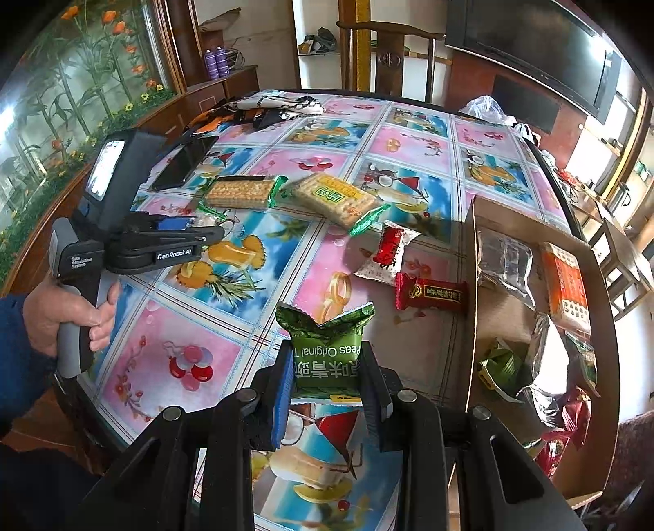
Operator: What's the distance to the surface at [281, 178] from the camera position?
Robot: Maybe 29.1 centimetres.
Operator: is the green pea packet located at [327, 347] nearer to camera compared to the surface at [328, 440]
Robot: yes
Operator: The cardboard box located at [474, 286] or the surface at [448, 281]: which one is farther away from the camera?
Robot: The surface at [448, 281] is farther.
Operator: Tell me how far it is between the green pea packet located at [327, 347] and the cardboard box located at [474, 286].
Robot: Best guess: 13.6 centimetres.
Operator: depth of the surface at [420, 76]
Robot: About 81.6 centimetres from the camera.
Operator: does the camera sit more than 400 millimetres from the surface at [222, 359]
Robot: no
